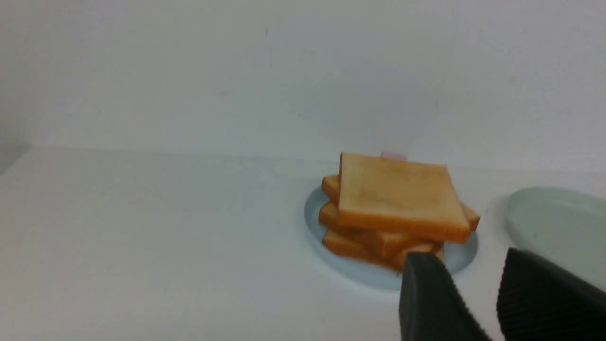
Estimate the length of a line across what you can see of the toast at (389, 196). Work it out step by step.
Actual span ~ 11.6 cm
Opposite edges: (340, 190), (460, 205)
Apparent span = sqrt((460 - 340)**2 + (205 - 190)**2) = 121 px
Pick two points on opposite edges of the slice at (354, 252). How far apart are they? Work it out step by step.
Actual span ~ 7.3 cm
Opposite edges: (323, 237), (392, 270)
Apparent span = sqrt((392 - 323)**2 + (270 - 237)**2) = 76 px
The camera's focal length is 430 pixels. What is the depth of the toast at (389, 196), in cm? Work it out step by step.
Distance = focal length * actual span / apparent span = 430 * 11.6 / 121 = 41.2 cm
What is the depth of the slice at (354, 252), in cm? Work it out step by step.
Distance = focal length * actual span / apparent span = 430 * 7.3 / 76 = 41.3 cm
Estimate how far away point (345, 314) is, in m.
0.365
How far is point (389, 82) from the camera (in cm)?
57.4
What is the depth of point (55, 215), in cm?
43.9
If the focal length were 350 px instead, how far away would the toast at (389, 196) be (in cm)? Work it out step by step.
Distance = focal length * actual span / apparent span = 350 * 11.6 / 121 = 33.6 cm
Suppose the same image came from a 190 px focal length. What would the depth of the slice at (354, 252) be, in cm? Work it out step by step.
Distance = focal length * actual span / apparent span = 190 * 7.3 / 76 = 18.2 cm
